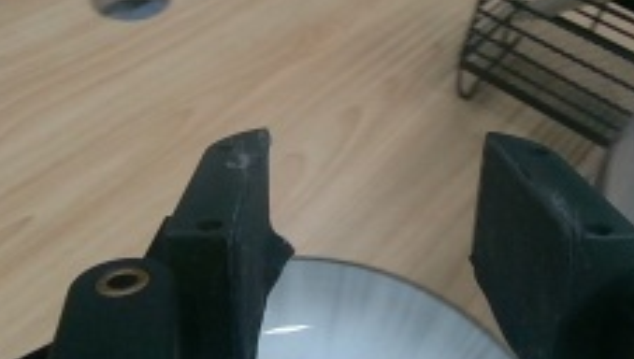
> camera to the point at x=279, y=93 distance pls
342 mm.
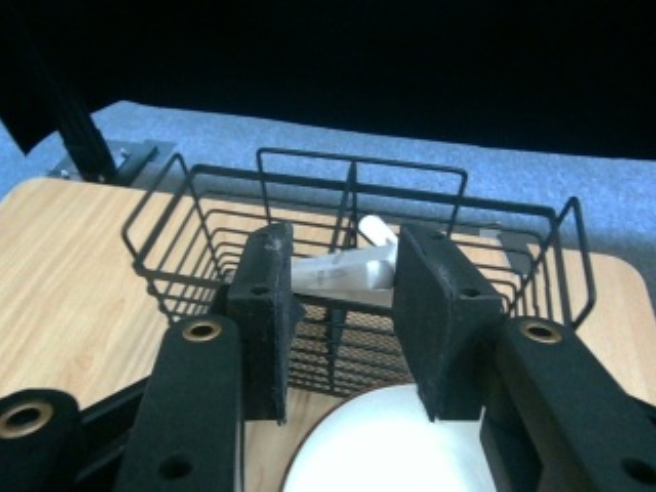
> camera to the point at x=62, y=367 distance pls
318 mm.
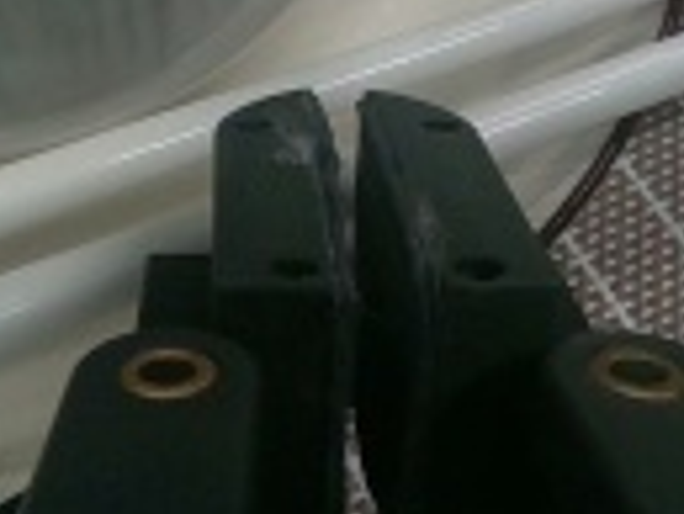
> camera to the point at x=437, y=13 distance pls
156 mm.
